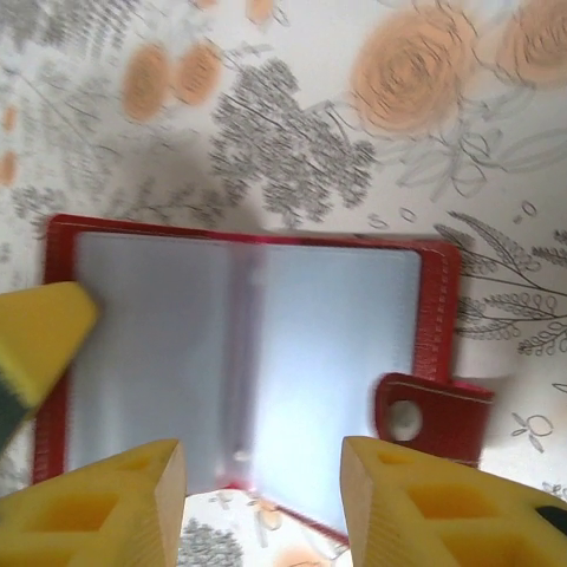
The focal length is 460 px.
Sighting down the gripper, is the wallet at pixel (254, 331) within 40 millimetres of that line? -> yes
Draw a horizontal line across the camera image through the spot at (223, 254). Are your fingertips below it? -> yes
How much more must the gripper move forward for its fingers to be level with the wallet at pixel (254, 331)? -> 85 millimetres
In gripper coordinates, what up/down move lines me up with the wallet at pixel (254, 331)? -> 21 millimetres down
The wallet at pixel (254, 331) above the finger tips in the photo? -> yes
